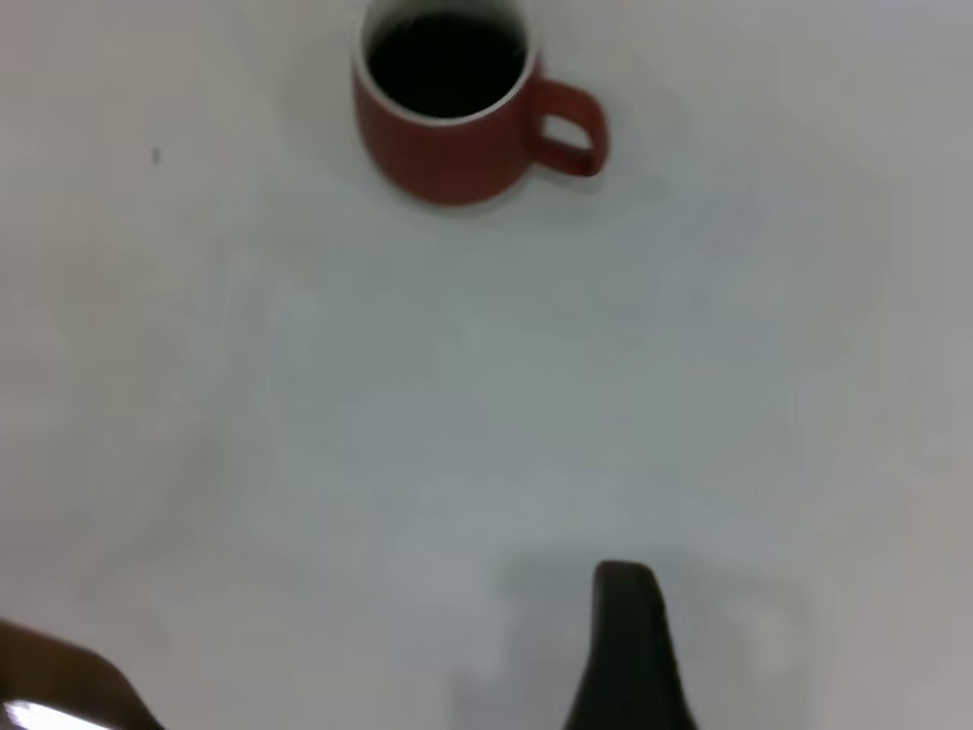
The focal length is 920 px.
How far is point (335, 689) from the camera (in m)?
0.437
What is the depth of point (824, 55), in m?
0.518
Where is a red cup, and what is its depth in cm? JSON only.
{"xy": [461, 160], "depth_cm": 42.3}
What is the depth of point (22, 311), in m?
0.472
